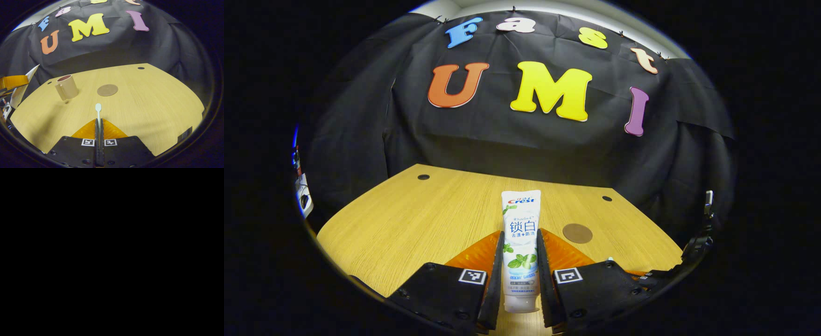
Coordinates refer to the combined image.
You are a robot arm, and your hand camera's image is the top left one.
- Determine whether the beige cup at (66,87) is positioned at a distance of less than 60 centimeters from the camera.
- yes
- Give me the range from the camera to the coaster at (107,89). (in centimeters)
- 31.0 centimeters
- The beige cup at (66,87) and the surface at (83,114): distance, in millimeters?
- 146 millimeters
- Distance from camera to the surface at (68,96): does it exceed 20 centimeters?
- yes
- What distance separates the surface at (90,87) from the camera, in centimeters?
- 35.3 centimeters
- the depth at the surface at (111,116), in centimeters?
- 18.5 centimeters
